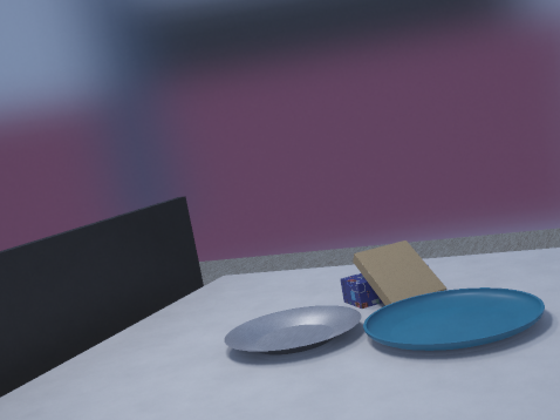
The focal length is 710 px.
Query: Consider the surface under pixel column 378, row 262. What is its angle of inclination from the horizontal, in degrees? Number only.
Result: 33
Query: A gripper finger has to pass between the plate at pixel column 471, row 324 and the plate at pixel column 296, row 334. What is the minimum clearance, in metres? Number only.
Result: 0.007
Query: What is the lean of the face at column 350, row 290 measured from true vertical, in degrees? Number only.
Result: 0
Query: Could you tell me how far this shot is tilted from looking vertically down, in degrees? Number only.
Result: 83
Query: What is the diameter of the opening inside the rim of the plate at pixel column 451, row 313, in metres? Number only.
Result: 0.217
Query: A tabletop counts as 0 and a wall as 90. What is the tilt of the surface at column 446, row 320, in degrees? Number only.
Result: 0
